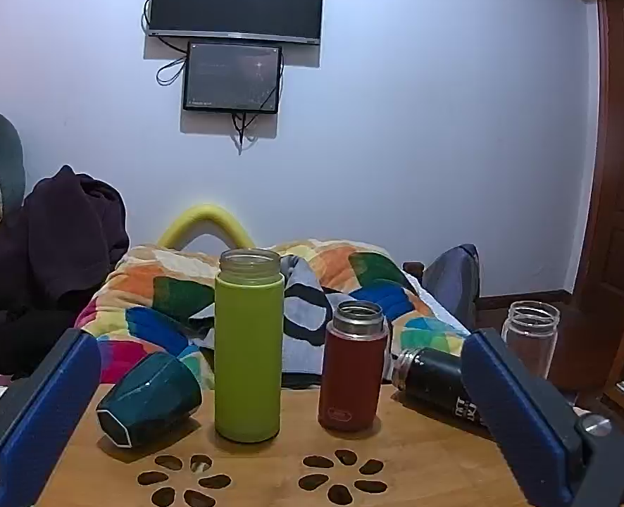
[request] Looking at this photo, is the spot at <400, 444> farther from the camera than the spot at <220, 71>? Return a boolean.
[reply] false
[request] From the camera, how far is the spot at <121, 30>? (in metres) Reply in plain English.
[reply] 1.54 m from the camera.
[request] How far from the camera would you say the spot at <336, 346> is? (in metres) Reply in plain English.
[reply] The depth is 0.39 m.
